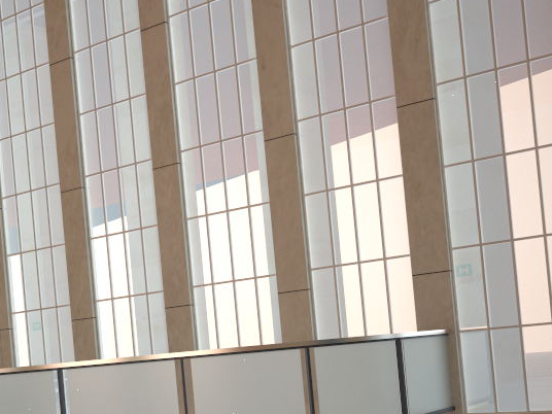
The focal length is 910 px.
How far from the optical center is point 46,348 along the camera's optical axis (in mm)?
24816

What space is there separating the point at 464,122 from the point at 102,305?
10473 millimetres

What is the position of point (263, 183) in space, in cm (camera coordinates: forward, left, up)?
(2148, 31, 52)

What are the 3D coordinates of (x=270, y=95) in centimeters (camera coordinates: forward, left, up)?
(2140, 16, 250)

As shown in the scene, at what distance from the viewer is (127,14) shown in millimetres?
24070

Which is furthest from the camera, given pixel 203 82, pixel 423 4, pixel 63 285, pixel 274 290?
pixel 63 285

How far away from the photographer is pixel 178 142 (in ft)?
74.9

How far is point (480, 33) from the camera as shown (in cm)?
1910

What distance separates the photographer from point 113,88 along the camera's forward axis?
2414 cm

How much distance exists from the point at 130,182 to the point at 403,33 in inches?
312

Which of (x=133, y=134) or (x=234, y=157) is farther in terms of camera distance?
(x=133, y=134)

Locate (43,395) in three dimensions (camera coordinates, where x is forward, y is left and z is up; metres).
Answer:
(16.18, 4.25, -3.43)

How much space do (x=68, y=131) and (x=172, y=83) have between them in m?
3.60

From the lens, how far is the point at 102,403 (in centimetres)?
1573

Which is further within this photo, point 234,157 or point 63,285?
point 63,285

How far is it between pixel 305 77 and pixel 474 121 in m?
4.09

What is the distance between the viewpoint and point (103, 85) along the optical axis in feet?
79.9

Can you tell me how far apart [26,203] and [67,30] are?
15.9ft

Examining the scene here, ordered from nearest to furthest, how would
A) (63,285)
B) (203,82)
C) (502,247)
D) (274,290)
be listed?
(502,247)
(274,290)
(203,82)
(63,285)

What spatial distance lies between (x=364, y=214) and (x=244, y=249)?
314cm

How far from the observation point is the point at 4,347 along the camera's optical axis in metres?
25.5

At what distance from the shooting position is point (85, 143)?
24.5 m

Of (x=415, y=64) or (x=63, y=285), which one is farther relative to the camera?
(x=63, y=285)
